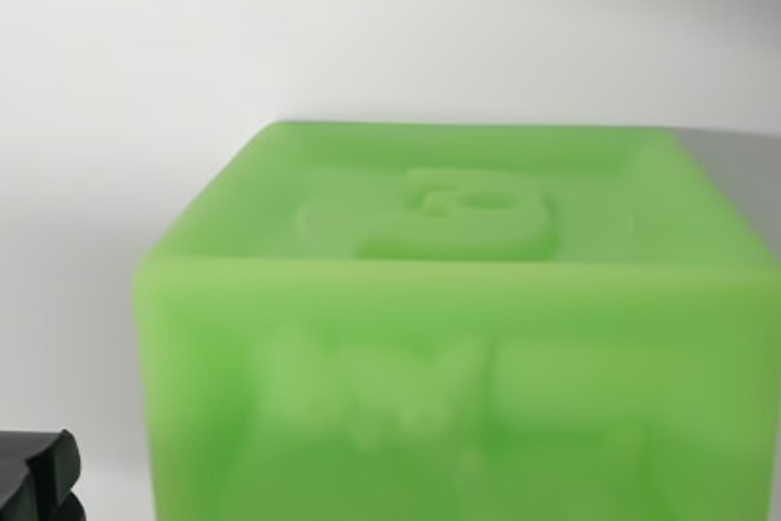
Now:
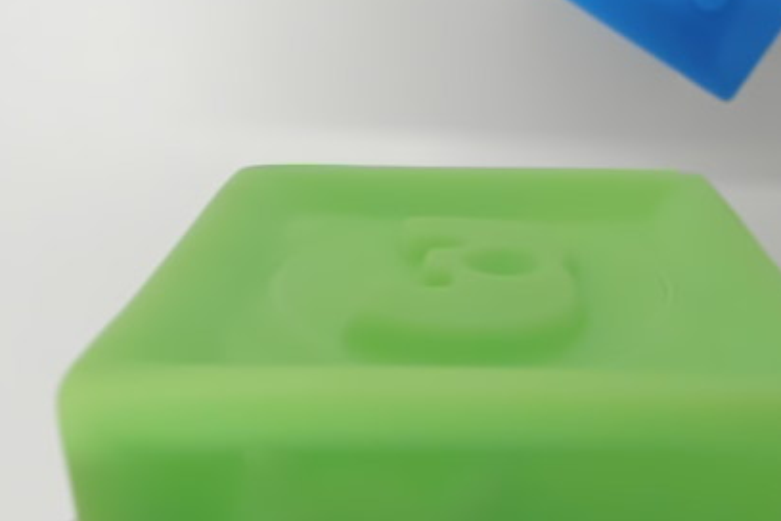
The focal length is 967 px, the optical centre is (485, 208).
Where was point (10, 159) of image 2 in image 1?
out of view
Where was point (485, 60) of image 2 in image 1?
[675, 46]
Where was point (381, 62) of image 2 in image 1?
[464, 4]
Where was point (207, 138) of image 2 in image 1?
[67, 84]
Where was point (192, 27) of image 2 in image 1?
out of view
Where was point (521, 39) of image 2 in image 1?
[761, 18]
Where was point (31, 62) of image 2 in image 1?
out of view
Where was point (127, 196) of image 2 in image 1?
out of view
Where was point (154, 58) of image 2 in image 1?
out of view
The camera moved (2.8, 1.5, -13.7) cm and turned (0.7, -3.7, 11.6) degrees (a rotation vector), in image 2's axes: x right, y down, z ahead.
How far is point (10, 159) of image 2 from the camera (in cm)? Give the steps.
Match in image 1: out of view, so can't triangulate
Depth by eye ≈ 27.0 cm
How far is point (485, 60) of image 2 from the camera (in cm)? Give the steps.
Match in image 1: (675, 46)
Lens distortion: small
Without the rotation = (675, 46) rotated by (-0.7, 3.7, -11.6) degrees = (704, 14)
Parallax in x = 704 - 485 = 219 px
Pixels from centre = 704 - 485 = 219 px
Depth = (focal length * move right - pixels from centre * move ahead) / parallax = (967 * 2.8 - 219 * (-13.7)) / 219 = (2707.6 - (-3000.3)) / 219 = 5707.9 / 219 = 26.1 cm
